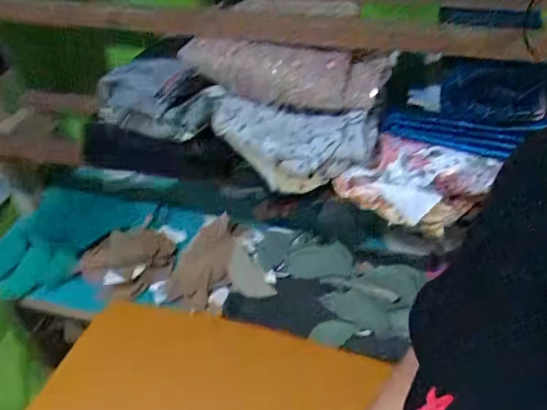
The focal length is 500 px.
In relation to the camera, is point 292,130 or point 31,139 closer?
point 292,130

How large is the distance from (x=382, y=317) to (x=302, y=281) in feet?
0.50

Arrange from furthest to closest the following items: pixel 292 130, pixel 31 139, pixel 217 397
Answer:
pixel 31 139 > pixel 217 397 > pixel 292 130

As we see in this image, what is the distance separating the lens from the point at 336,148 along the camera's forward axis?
61.9cm

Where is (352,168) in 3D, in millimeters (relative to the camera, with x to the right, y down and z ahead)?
(101, -47, 645)

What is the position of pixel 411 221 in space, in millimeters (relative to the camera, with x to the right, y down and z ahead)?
(181, 21, 660)

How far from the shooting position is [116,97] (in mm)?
691

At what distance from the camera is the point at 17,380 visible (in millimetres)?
1218

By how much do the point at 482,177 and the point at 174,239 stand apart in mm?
653

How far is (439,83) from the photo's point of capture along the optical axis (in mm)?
606

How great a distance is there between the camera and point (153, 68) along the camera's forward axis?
0.68 metres

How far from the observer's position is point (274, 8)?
0.62m

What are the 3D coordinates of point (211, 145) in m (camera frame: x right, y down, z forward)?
(-0.084, -0.081, 0.679)

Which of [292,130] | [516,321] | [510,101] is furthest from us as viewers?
[292,130]

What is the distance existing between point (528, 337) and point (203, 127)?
474 millimetres

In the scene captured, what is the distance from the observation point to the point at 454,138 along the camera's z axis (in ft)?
1.99

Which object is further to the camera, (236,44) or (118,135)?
(118,135)

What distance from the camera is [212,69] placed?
23.88 inches

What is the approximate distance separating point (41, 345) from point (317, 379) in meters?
0.68

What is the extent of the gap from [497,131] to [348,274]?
0.39m

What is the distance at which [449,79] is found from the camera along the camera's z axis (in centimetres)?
59.6

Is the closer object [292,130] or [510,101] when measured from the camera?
[510,101]

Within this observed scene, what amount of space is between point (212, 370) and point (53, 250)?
1.463 ft
